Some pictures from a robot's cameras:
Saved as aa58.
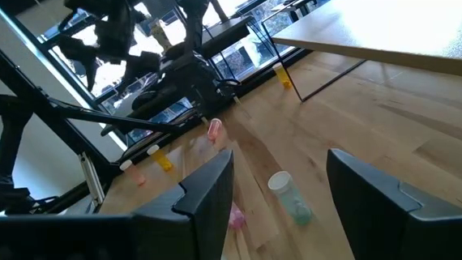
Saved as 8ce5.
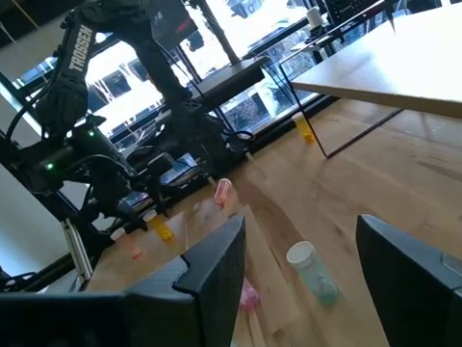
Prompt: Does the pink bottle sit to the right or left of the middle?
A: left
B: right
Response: A

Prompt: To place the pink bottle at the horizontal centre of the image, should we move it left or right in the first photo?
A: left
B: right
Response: B

